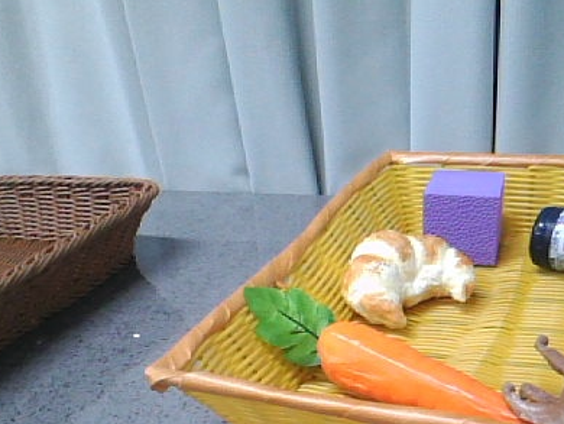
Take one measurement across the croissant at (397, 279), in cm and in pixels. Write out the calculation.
Real size ≈ 9.4 cm
Opposite edges: (345, 273), (472, 288)
Size in pixels = sqrt((472 - 345)^2 + (288 - 273)^2) = 128 px
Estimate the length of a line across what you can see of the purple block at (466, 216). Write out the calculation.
Real size ≈ 6.1 cm
Opposite edges: (425, 215), (503, 218)
Size in pixels = sqrt((503 - 425)^2 + (218 - 215)^2) = 78 px
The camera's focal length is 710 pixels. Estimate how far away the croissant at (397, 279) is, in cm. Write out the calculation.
Distance = focal length * real size / size in pixels = 710 * 9.4 / 128 = 52.1 cm
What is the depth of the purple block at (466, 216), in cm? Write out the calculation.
Distance = focal length * real size / size in pixels = 710 * 6.1 / 78 = 55.5 cm
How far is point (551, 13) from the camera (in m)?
0.666
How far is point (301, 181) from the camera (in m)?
0.816
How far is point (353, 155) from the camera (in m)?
0.788
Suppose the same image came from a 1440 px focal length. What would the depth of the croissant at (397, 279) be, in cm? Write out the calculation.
Distance = focal length * real size / size in pixels = 1440 * 9.4 / 128 = 105.8 cm
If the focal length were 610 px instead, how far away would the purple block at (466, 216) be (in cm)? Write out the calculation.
Distance = focal length * real size / size in pixels = 610 * 6.1 / 78 = 47.7 cm
